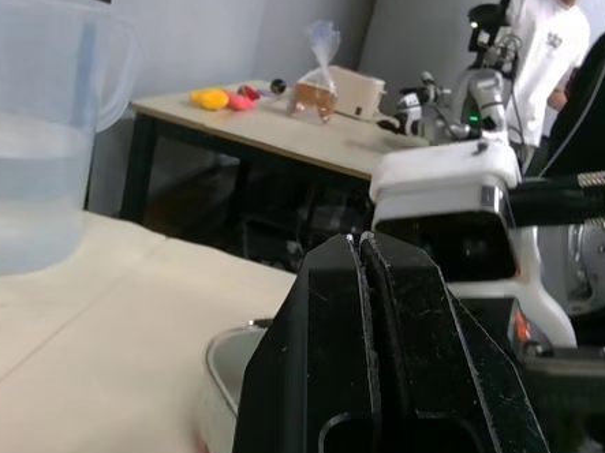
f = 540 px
Determine the additional camera distance of pixel (540, 213) over pixel (434, 326). (in cm)
Roughly 10 centimetres.
What's the z-distance of pixel (119, 55) from the camera? (in cm)
Roughly 56 centimetres.
distance from pixel (383, 220) to pixel (97, 81)? (in cm)
Roughly 46 centimetres.
